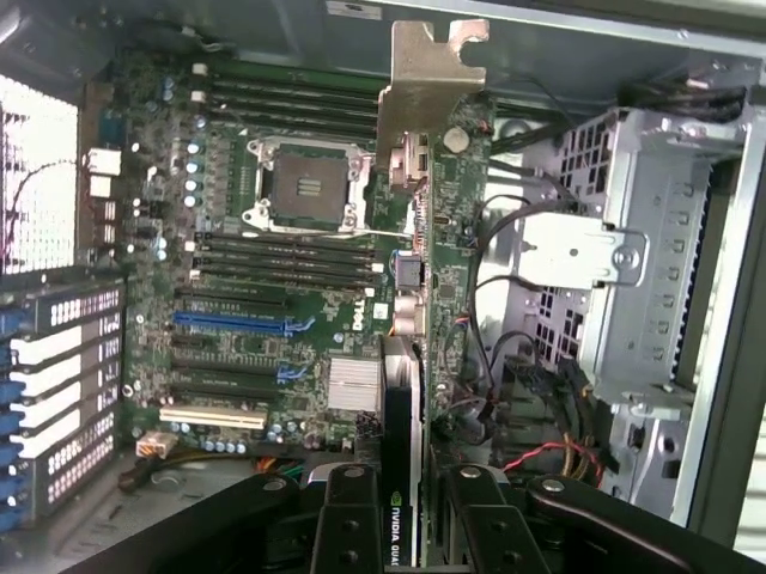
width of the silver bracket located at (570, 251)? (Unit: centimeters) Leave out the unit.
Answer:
4.8
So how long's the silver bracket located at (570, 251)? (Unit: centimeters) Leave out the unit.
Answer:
8.6
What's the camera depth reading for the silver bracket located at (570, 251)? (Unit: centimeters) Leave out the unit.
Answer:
31.4
